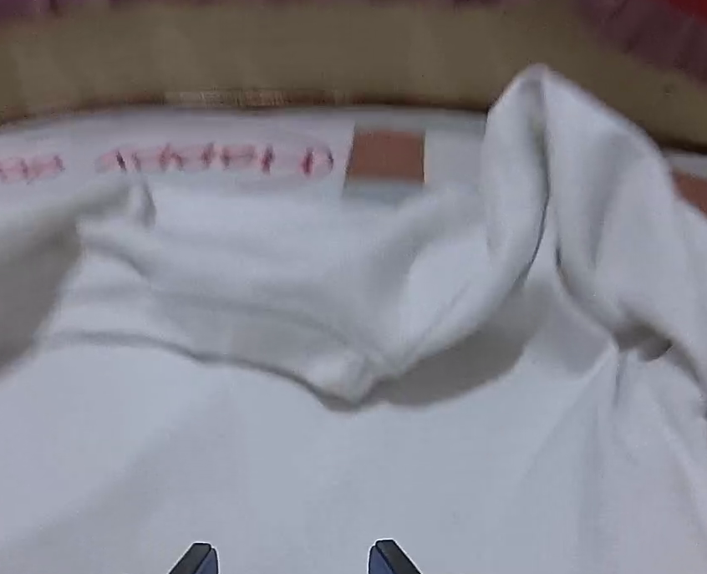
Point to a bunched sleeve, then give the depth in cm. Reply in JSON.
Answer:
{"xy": [617, 239], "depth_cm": 23.8}

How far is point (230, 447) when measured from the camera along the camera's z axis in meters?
0.201

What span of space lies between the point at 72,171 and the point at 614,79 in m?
0.370

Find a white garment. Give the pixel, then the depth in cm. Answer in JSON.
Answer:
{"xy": [264, 440], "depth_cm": 20.4}

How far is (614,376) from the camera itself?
22.5 cm

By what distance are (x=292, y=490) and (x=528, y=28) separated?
13.42 inches

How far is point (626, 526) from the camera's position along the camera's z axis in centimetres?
17.7

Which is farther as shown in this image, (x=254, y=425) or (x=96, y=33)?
(x=96, y=33)

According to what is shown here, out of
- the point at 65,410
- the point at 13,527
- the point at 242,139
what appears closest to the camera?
the point at 13,527

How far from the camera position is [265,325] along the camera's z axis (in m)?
0.230

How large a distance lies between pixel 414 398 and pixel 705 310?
119mm

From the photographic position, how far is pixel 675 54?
14.06 inches

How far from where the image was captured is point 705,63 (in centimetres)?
36.1

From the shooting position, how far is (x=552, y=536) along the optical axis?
0.177 meters

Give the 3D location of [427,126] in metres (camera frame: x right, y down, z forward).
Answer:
(0.050, -0.109, 0.407)

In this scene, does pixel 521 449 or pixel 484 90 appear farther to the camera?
pixel 484 90

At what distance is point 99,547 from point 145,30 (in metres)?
0.376

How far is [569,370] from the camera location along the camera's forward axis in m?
0.231

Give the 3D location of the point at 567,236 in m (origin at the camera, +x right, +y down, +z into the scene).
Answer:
(0.087, -0.023, 0.245)
